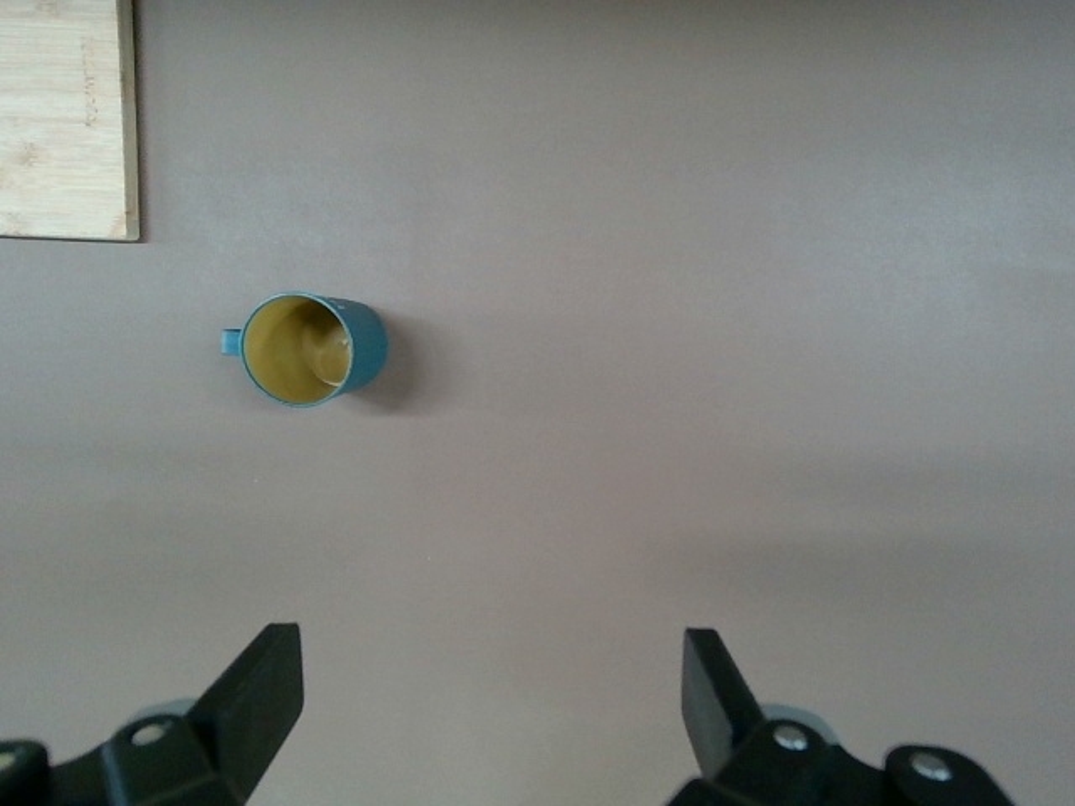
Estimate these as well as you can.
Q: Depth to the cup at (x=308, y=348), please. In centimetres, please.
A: That's 54.9 centimetres.
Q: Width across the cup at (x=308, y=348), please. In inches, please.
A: 4.3 inches or so.
